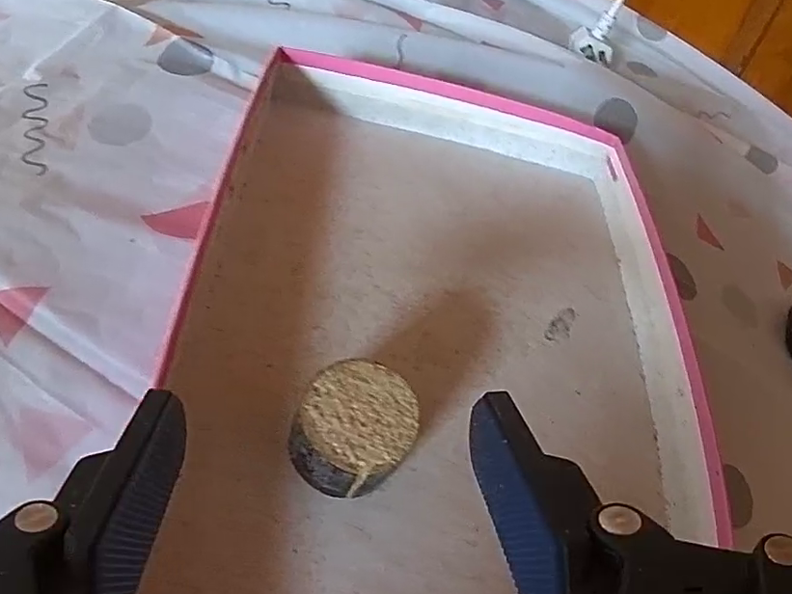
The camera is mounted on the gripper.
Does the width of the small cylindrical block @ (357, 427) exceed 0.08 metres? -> No.
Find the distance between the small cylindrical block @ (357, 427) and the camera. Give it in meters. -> Approximately 0.155 metres.
